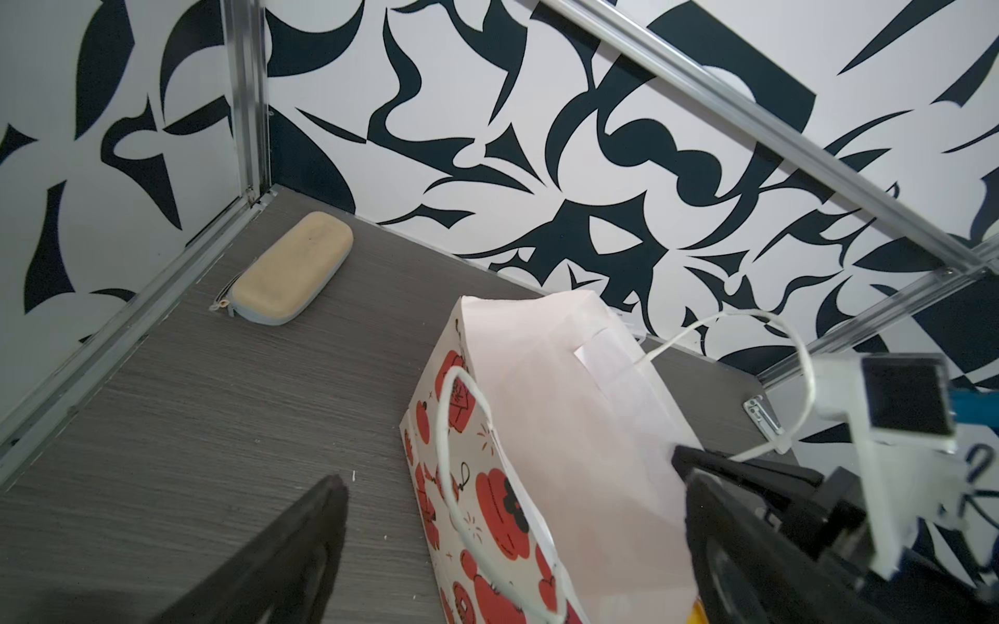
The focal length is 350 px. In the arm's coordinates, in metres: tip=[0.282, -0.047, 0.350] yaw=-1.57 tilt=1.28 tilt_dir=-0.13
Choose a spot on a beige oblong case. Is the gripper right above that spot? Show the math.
Beige oblong case: pixel (289, 274)
Where the gripper would land: (349, 623)
Error right in the picture ≈ -0.172 m
Error up in the picture ≈ 0.301 m
Picture right, in the arm's axes = (cos(yaw), sin(yaw)) = (cos(-1.57), sin(-1.57)) = (0.001, -1.000)
Picture up, in the arm's axes = (-sin(yaw), cos(yaw)) = (1.000, 0.001)
Move = error right · picture right + error up · picture up = -0.172 · (0.001, -1.000) + 0.301 · (1.000, 0.001) = (0.301, 0.172) m
New position = tip + move = (0.282, -0.047) + (0.301, 0.172) = (0.583, 0.125) m
Length of the move = √(0.301² + 0.172²) = 0.347 m
Lined up (within 0.02 m)? 0.347 ≥ 0.02, so no
